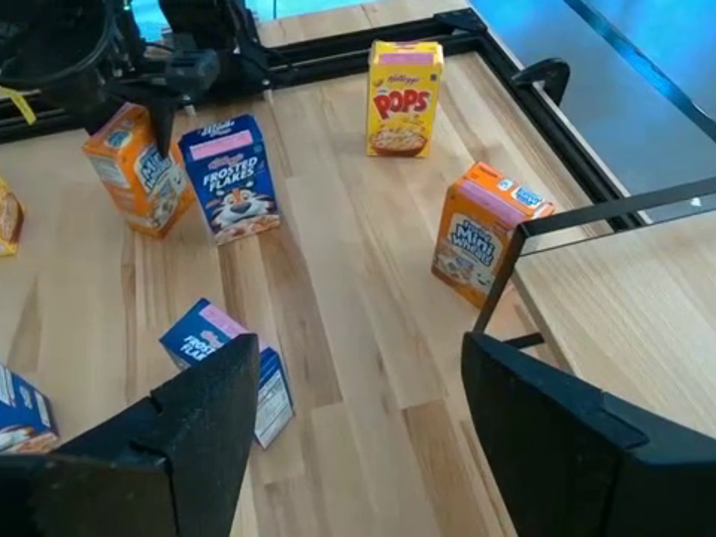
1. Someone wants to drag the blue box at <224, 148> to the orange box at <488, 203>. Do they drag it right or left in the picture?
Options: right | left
right
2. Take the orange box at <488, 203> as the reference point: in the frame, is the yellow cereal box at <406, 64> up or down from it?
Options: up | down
up
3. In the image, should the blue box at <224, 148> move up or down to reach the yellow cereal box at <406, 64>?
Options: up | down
up
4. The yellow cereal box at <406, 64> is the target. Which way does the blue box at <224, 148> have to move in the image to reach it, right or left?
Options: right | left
right
